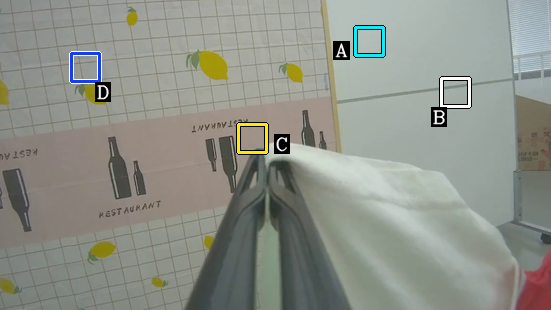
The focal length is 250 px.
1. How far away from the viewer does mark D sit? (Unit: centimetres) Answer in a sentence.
Mark D sits about 63.7cm away.
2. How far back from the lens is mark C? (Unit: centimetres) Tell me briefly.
79.2cm, roughly.
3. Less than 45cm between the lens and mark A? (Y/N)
N
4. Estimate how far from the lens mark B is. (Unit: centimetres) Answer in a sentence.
Its depth is about 115.9cm.
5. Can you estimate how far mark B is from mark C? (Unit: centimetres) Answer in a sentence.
That's roughly 100.2cm.
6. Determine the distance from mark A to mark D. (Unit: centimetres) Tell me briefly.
Estimated: 102.3cm.
